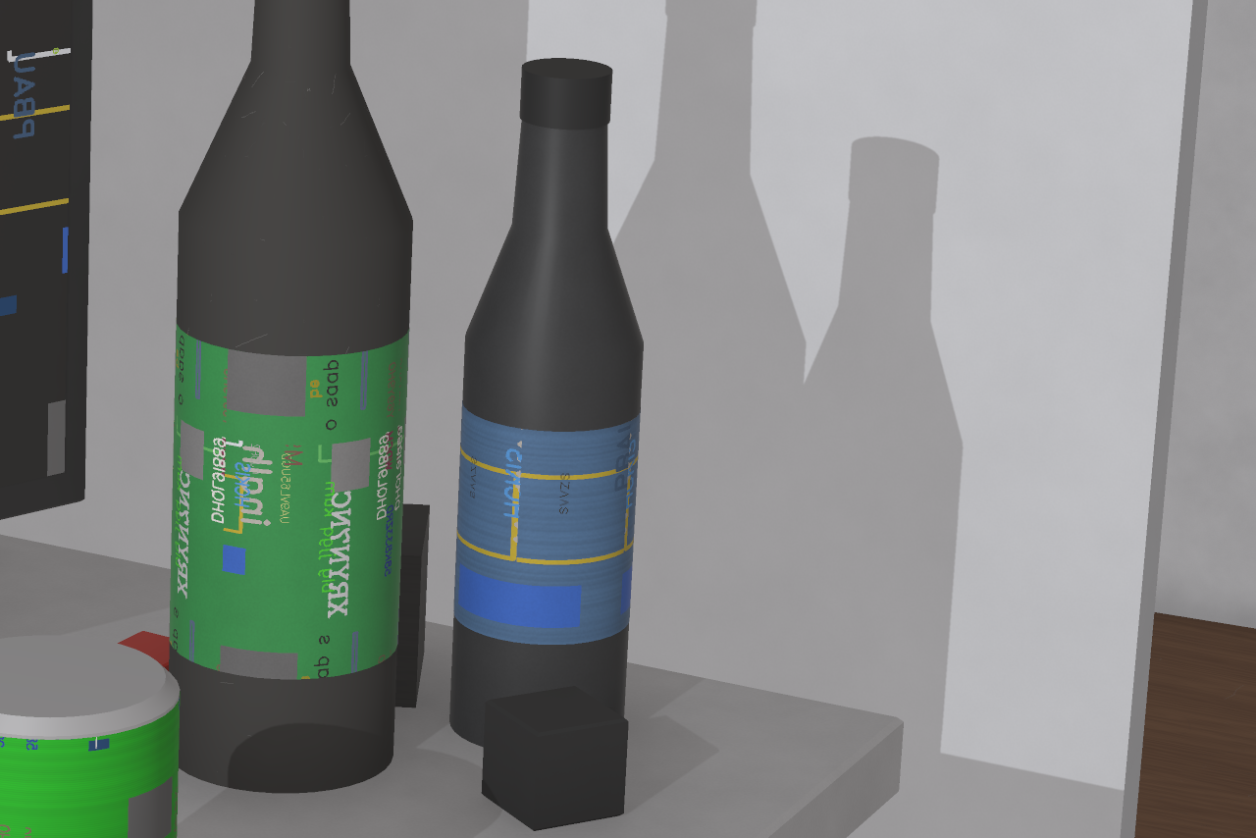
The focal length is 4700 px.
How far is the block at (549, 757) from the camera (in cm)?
157.8
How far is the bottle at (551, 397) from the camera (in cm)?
158.2
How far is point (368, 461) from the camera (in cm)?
152.2
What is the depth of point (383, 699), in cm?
155.8
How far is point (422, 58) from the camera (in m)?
1.925
